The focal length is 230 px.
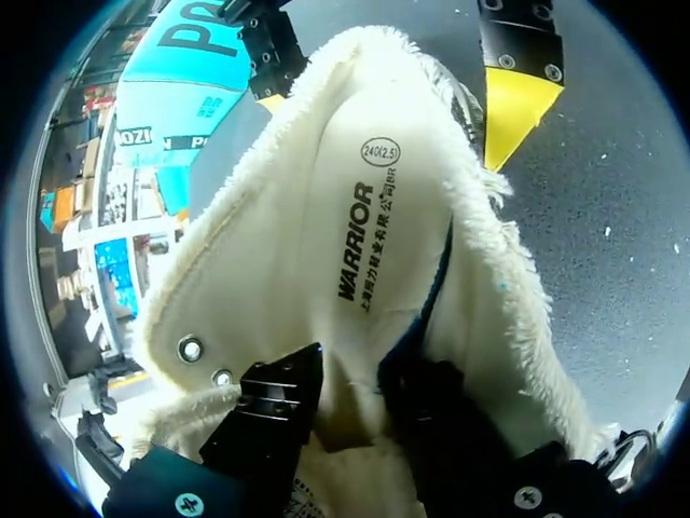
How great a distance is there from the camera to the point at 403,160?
0.076m

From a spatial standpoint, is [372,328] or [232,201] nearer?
[232,201]

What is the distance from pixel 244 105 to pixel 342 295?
0.234 meters

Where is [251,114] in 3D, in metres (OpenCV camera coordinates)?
(-0.098, -0.148, 0.173)

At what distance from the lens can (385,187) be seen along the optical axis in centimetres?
8.1

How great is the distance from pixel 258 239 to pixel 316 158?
41mm

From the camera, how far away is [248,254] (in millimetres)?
78

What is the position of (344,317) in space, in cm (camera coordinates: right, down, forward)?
(-0.3, 2.3, 9.7)

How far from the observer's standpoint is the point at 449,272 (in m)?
0.071

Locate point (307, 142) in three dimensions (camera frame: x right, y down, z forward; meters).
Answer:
(-0.017, -0.048, 0.080)

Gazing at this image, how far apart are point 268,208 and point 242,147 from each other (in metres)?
0.167

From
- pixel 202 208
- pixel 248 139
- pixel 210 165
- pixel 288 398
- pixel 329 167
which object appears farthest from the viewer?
pixel 202 208

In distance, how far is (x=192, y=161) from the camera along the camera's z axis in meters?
0.321

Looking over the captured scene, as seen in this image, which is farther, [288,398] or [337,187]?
[337,187]

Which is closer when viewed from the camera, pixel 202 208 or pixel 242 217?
pixel 242 217

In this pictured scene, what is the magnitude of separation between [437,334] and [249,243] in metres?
0.076

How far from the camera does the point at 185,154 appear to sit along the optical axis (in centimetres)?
28.7

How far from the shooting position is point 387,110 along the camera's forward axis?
0.242 ft

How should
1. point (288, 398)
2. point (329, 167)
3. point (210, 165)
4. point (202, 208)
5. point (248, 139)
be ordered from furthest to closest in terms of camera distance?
point (202, 208) → point (210, 165) → point (248, 139) → point (329, 167) → point (288, 398)

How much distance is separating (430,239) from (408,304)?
0.026 metres

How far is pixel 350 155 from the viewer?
83 mm

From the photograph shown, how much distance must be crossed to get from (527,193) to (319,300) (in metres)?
0.099

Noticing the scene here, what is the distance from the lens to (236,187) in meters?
0.067
